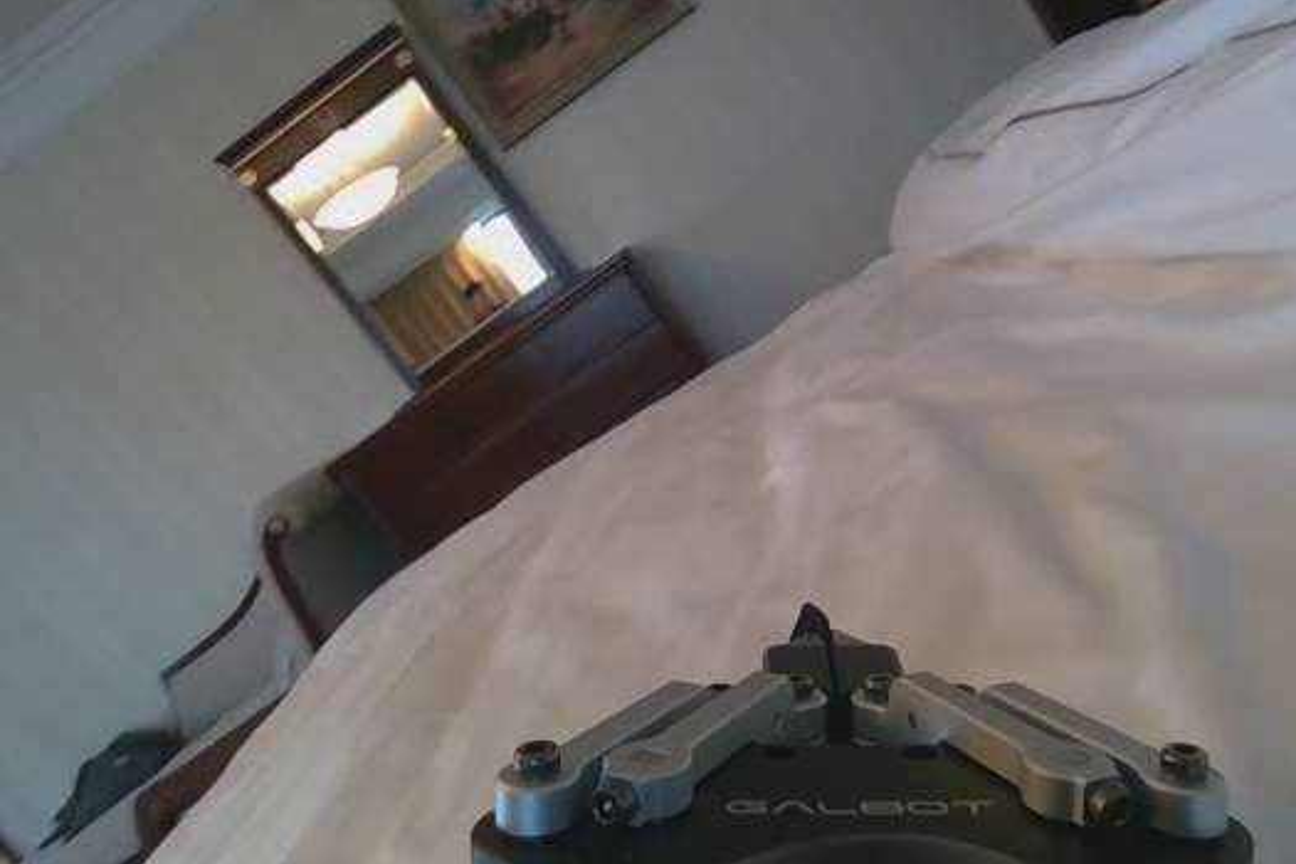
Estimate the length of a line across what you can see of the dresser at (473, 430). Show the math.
Actual size: about 106.8 cm
Endpoints: (361, 504), (665, 306)
Apparent size = sqrt((665 - 361)^2 + (504 - 306)^2) = 363 px
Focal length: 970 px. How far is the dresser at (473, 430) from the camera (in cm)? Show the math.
Depth = focal length * actual size / apparent size = 970 * 106.8 / 363 = 285.4 cm
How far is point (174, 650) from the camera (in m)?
3.30
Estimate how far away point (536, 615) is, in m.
0.75
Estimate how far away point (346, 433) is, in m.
3.19
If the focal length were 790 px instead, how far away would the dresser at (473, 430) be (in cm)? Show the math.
Depth = focal length * actual size / apparent size = 790 * 106.8 / 363 = 232.4 cm
